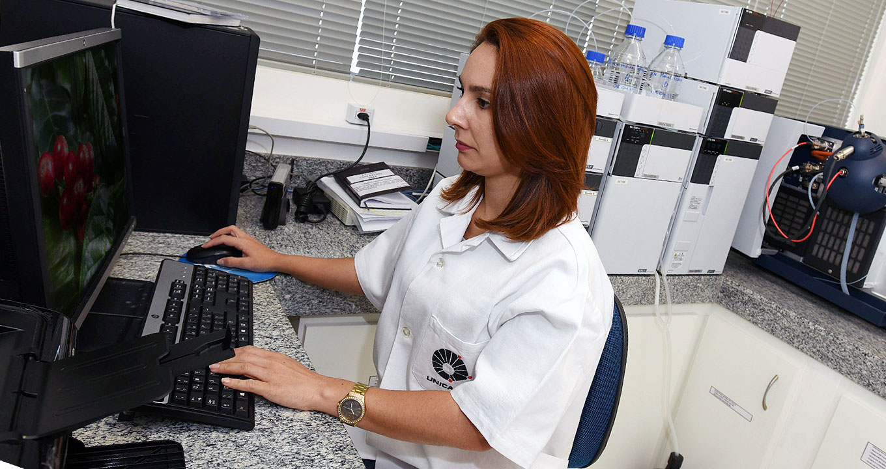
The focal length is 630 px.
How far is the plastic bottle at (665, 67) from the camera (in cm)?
160.8
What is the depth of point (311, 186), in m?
1.542
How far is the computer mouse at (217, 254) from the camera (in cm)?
115.7
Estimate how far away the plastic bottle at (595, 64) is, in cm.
149.7
